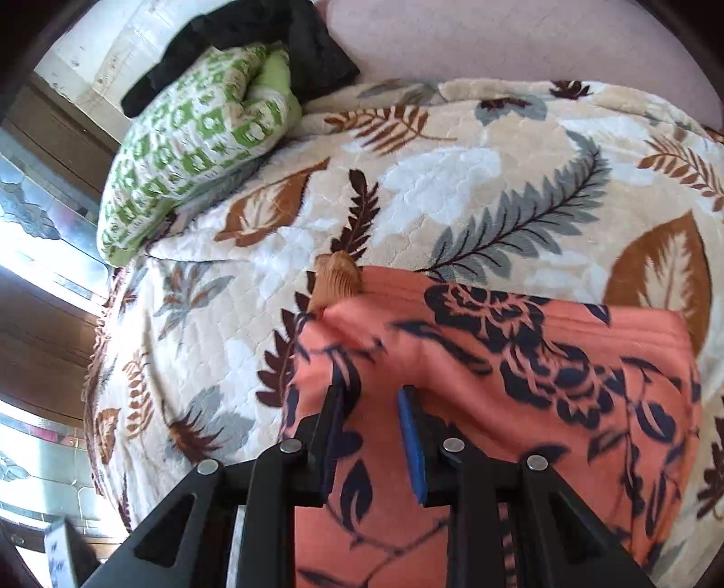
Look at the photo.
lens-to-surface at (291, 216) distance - 0.26 m.
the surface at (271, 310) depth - 0.23 m.
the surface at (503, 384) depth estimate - 0.11 m.
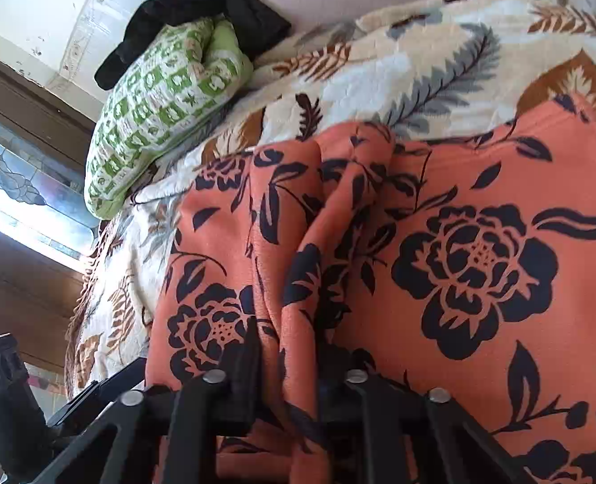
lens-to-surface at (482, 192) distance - 0.12 m.
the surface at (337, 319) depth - 0.12 m.
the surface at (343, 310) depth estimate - 0.13 m.
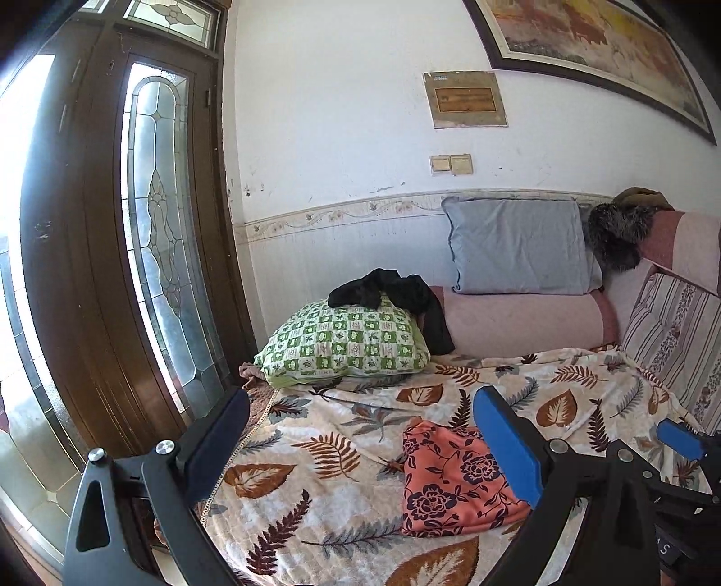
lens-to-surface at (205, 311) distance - 1.08 m.
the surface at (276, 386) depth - 0.81 m.
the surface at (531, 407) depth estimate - 0.60 m.
